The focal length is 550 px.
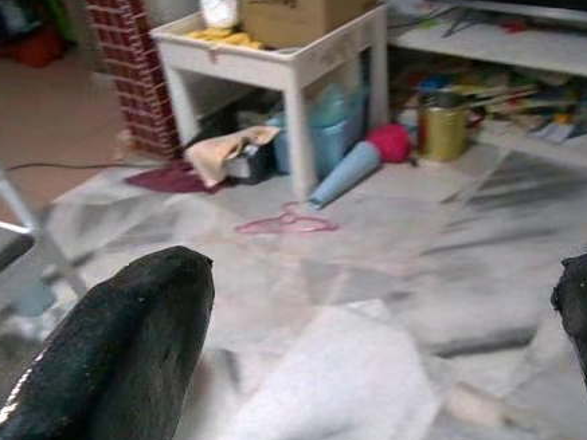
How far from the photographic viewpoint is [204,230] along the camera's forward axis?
1408mm

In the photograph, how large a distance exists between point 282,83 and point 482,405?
0.823m

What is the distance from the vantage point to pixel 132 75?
5.088 ft

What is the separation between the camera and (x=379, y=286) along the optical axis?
1.165 metres

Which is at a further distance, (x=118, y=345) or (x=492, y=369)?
(x=492, y=369)

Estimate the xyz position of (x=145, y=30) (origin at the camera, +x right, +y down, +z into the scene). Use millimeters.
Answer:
(-383, -496, 1477)

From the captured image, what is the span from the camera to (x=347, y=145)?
149.5 centimetres

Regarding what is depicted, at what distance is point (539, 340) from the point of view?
3.258 ft

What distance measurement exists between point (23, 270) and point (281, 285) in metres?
0.561

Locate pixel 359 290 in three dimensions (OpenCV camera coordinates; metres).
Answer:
(0.143, 0.152, 1.162)

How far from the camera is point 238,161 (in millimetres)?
1487

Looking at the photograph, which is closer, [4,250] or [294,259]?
[4,250]

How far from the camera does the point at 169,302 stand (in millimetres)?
83

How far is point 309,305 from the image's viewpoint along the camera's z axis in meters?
1.150

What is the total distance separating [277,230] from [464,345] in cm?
55.6

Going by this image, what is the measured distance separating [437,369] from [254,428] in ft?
1.131

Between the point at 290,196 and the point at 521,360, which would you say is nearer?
the point at 521,360

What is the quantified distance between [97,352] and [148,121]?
1.639 m

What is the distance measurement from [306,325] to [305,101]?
559mm

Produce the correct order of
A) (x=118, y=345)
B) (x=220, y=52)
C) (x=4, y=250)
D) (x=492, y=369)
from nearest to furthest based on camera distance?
(x=118, y=345) < (x=4, y=250) < (x=492, y=369) < (x=220, y=52)

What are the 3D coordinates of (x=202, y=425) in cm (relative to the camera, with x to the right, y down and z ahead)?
(-15.9, 36.1, 95.7)

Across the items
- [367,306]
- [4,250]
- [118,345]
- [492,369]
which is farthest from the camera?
[367,306]

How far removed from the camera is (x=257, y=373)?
1.027m
